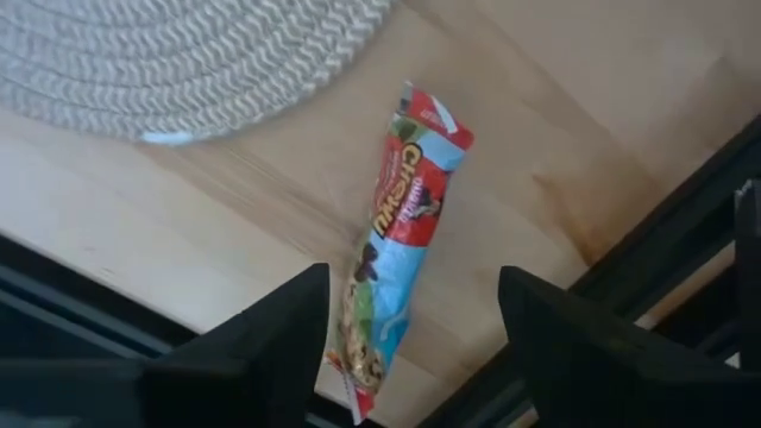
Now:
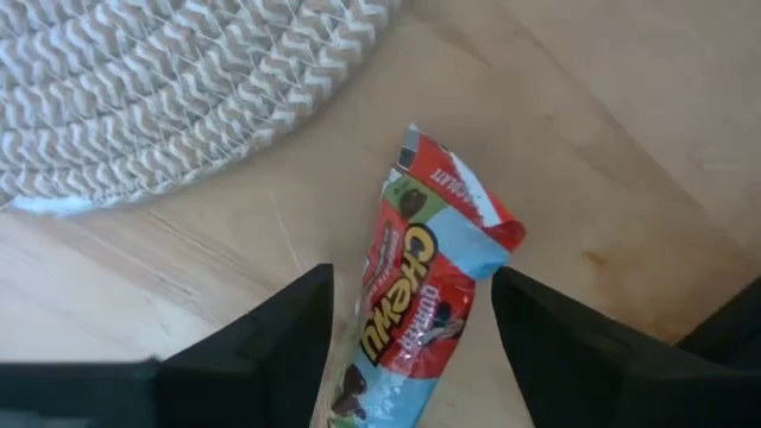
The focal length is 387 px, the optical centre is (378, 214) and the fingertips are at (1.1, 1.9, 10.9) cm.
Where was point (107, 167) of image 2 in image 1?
[204, 110]
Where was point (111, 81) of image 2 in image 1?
[211, 52]
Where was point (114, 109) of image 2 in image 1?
[212, 71]
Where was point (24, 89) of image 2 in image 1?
[157, 59]
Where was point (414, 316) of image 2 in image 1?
[408, 200]
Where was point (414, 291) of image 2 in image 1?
[408, 183]
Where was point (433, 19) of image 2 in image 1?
[420, 9]
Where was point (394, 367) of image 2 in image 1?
[395, 238]
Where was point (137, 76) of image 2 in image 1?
[228, 49]
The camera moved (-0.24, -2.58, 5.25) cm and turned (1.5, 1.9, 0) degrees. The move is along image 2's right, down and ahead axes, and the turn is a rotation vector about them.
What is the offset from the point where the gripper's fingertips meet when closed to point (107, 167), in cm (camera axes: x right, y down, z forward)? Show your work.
In image 1: (204, 110)
Lens distortion: small
With the camera's turn undone = (204, 110) rotated by (-1.5, -1.9, 0) degrees = (190, 119)
Parallax in x = 190 − 107 = 83 px
Pixels from centre = 190 − 378 = -188 px
Depth = (focal length × move right − pixels from centre × move ahead) / parallax = (387 × (-0.24) − (-188) × 5.25) / 83 = (-92.88 − (-987)) / 83 = 894.12 / 83 = 10.8 cm
Right of the camera ≈ -7.7 cm
Down from the camera ≈ -1.4 cm
Offset = (right, down, depth) − fingertips = (-7.7, -1.4, 10.8) − (1.1, 1.9, 10.9) = (-8.8, -3.3, -0.1) cm
Between the fingers? no
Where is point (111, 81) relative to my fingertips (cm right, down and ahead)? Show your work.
In image 1: (211, 52)
Lens distortion: small
With the camera's turn undone = (211, 52) rotated by (-1.5, -1.9, 0) degrees = (197, 61)
Parallax in x = 197 − 111 = 86 px
Pixels from centre = 197 − 378 = -181 px
Depth = (focal length × move right − pixels from centre × move ahead) / parallax = (387 × (-0.24) − (-181) × 5.25) / 86 = (-92.88 − (-950.25)) / 86 = 857.37 / 86 = 10.0 cm
Right of the camera = (x − centre x) × depth / focal length = (111 − 378) × 10.0 / 387 = -6.9 cm
Down from the camera = (y − centre y) × depth / focal length = (81 − 214) × 10.0 / 387 = -3.4 cm
Offset = (right, down, depth) − fingertips = (-6.9, -3.4, 10.0) − (1.1, 1.9, 10.9) = (-8.0, -5.3, -0.9) cm
Between the fingers? no
